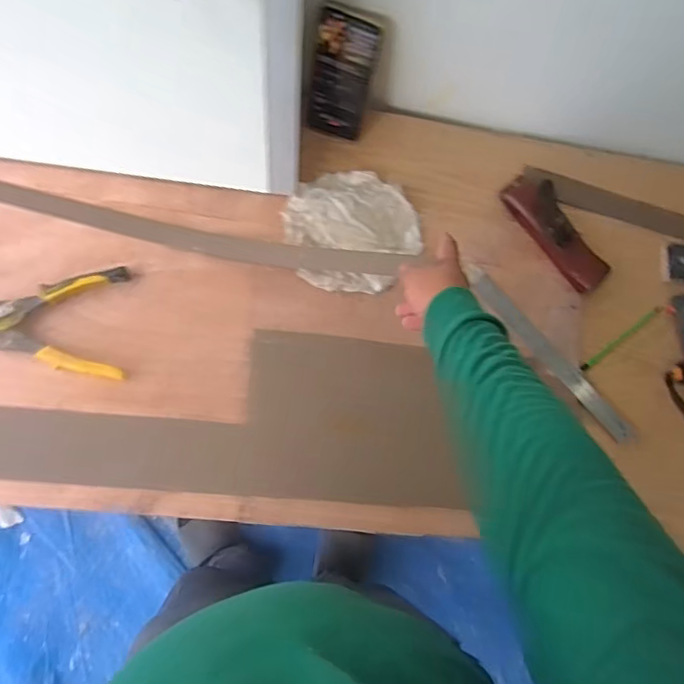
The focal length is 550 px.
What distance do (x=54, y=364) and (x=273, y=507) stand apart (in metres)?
0.320

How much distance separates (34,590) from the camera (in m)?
1.222

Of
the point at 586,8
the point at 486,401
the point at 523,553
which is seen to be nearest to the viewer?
the point at 523,553

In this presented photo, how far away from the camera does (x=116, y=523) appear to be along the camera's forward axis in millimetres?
1259

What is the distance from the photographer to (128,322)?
0.746m

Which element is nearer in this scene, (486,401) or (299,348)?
(486,401)

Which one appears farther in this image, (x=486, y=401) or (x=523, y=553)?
(x=486, y=401)

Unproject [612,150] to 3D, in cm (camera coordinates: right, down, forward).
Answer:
(41.3, -28.7, 84.1)

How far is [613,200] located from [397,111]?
1.199 ft

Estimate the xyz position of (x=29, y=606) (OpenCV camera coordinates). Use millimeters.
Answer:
(-683, 587, 1216)

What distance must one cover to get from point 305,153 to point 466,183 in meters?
0.250

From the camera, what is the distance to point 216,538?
125.8 cm

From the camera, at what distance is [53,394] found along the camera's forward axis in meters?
0.723

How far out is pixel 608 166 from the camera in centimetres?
85.2

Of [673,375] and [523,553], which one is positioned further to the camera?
[673,375]

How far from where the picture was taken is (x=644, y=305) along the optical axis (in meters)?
0.812

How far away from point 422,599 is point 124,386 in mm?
772

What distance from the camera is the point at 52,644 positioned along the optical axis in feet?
3.923

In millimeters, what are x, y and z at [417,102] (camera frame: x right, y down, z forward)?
(122, -367, 898)

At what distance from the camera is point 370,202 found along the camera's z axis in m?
0.799

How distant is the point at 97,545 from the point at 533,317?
1.073 m

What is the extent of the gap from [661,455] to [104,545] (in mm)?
1156

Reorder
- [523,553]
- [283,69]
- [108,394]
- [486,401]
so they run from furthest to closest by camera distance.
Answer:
[108,394], [283,69], [486,401], [523,553]
